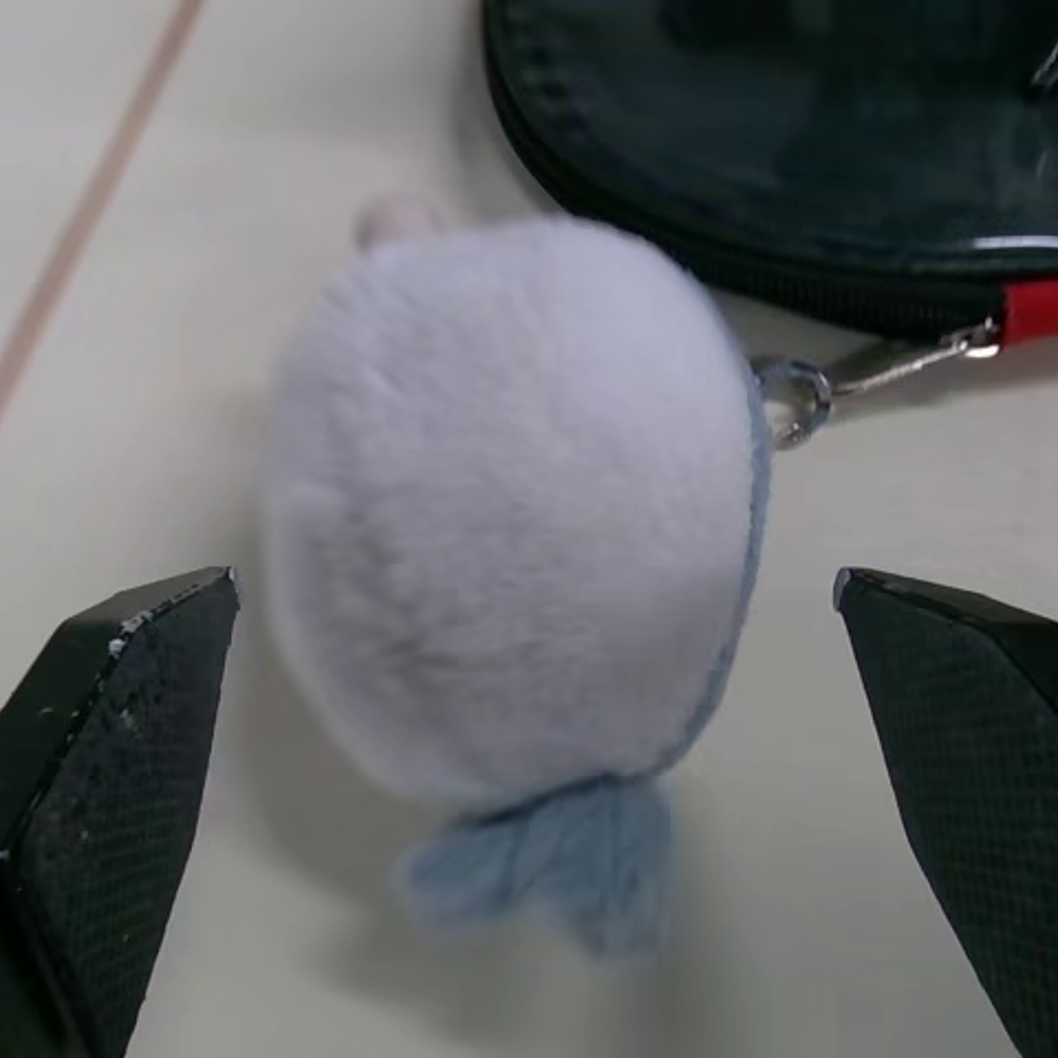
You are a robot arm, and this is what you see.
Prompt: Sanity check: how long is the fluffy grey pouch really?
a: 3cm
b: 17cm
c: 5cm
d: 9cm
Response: d

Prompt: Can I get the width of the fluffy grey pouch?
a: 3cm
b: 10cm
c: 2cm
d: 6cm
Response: d

